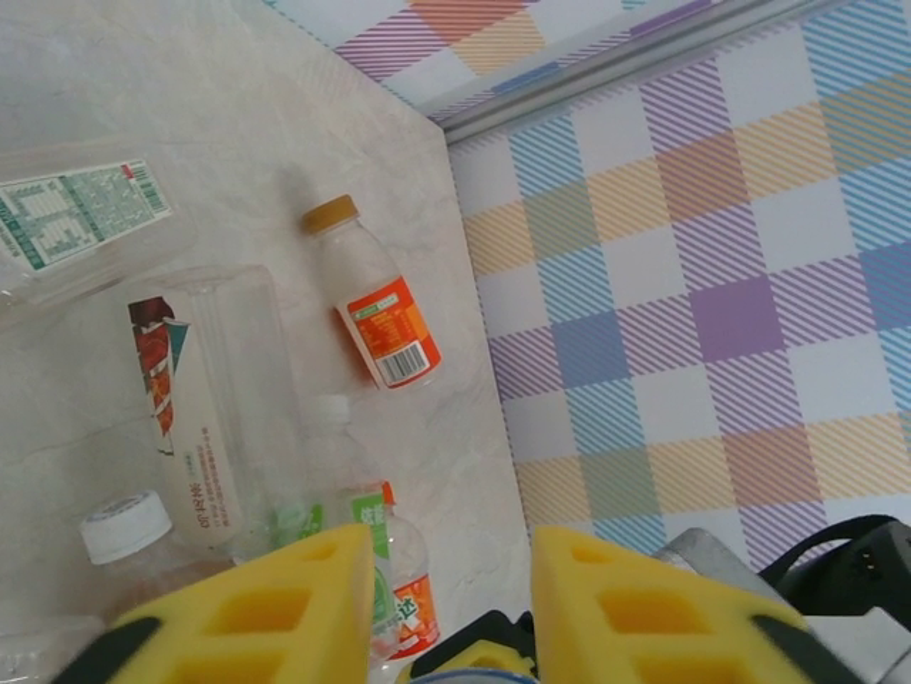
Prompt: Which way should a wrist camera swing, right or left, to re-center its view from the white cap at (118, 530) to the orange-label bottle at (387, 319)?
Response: right

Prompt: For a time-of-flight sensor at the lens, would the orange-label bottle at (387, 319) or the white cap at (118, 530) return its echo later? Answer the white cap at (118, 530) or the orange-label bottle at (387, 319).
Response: the orange-label bottle

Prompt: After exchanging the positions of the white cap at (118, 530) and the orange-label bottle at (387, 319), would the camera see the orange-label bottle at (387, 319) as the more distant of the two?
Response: no

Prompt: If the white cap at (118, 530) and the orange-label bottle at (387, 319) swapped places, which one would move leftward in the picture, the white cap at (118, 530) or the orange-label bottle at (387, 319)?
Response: the orange-label bottle

